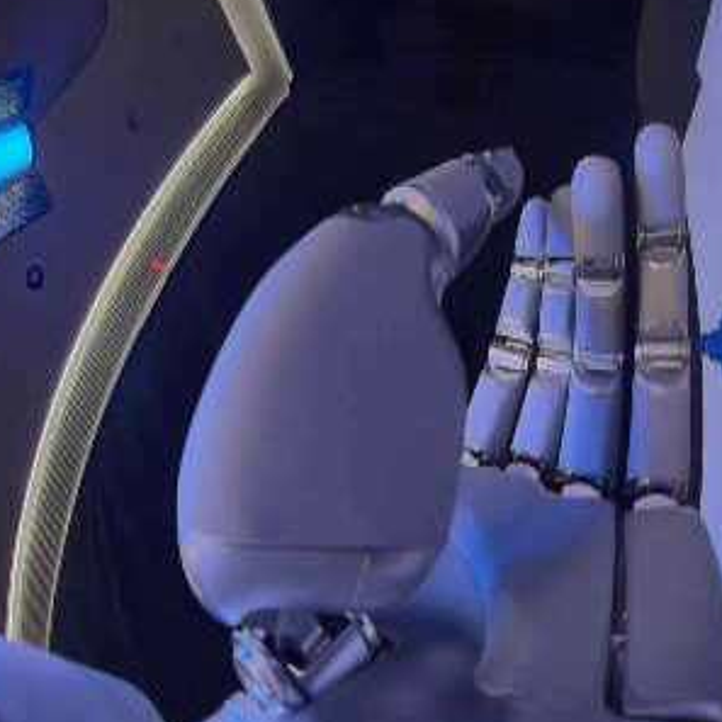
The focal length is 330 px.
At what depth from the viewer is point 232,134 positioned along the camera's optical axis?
1.38 meters

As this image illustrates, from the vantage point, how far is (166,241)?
1366mm

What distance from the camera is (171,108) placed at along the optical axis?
115.9 centimetres

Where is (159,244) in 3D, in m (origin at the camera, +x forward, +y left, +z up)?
(1.349, 0.942, 0.369)

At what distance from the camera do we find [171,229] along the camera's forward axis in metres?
1.36

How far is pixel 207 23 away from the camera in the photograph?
1.08m

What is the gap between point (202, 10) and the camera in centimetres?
104.3

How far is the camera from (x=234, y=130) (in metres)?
1.38

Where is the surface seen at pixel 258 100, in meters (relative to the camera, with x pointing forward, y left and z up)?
(1.387, 0.557, 0.980)

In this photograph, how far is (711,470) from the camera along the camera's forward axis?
0.15 meters

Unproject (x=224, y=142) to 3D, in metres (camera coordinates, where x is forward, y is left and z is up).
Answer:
(1.370, 0.688, 0.781)

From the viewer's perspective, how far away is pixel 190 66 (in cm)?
113.4
